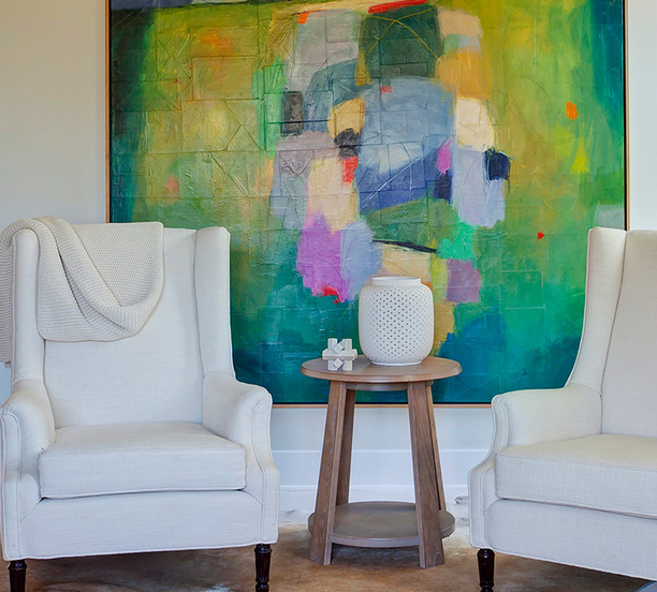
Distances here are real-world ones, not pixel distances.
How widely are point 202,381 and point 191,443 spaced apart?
0.49 meters

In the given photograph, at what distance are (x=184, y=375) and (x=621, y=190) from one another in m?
1.79

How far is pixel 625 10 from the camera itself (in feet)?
11.2

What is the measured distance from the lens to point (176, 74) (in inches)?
138

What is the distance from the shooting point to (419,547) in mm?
2829

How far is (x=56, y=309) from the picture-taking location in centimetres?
287

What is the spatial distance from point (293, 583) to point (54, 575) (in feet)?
2.33

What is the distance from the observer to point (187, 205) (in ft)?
11.6

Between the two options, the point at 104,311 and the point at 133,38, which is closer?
the point at 104,311

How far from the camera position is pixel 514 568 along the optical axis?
2710 millimetres

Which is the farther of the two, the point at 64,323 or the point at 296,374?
the point at 296,374

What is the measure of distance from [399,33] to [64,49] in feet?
4.31

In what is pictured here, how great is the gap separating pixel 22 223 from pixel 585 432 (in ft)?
6.20

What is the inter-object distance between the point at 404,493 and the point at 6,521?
1.56 meters

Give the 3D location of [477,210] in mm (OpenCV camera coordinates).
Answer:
(576, -330, 3461)

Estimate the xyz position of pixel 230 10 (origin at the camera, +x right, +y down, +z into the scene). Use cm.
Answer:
(-38, -111, 347)

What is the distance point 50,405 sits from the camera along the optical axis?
2.79 m

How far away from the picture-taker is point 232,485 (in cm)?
249

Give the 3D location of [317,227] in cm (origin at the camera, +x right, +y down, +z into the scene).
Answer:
(-4, -27, 350)

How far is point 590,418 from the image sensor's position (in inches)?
107

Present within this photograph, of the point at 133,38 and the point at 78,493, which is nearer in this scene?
the point at 78,493

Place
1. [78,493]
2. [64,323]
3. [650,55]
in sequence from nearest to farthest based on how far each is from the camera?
[78,493]
[64,323]
[650,55]

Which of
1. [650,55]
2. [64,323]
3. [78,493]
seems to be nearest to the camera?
[78,493]
